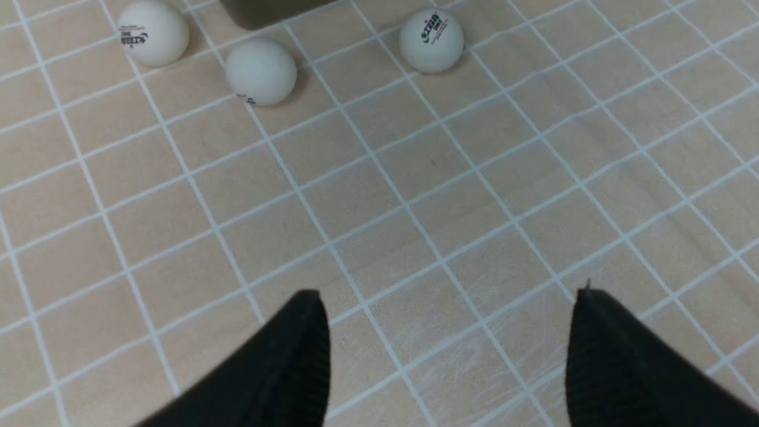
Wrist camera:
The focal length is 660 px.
Looking through the camera, the white ball @ (x=154, y=27) is about 39 cm away.
The span of the white ball @ (x=154, y=27) from edge to edge is 4 cm.
